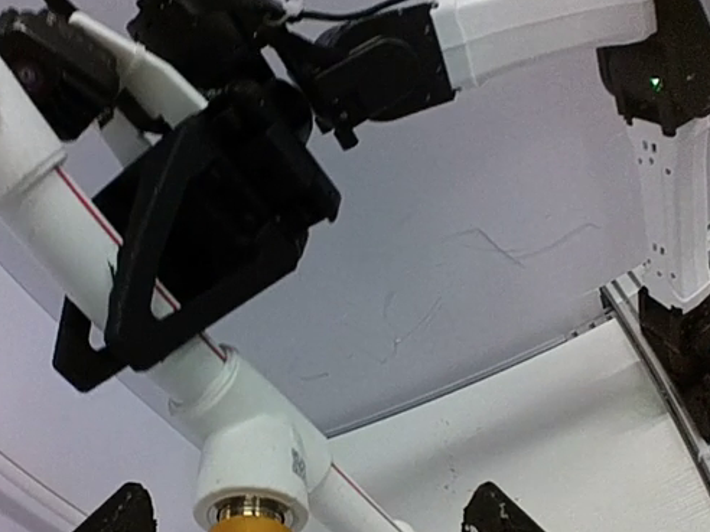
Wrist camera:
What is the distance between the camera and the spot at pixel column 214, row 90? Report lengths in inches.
Its depth is about 8.3 in.
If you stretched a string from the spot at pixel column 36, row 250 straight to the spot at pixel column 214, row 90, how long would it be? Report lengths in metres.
Somewhere around 0.125 m.
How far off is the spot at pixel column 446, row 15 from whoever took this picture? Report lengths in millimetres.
About 236 mm.
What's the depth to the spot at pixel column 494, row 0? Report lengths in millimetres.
I'd say 244 mm.
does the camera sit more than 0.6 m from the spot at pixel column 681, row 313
No.
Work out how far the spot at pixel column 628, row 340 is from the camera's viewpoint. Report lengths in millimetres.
605 mm.
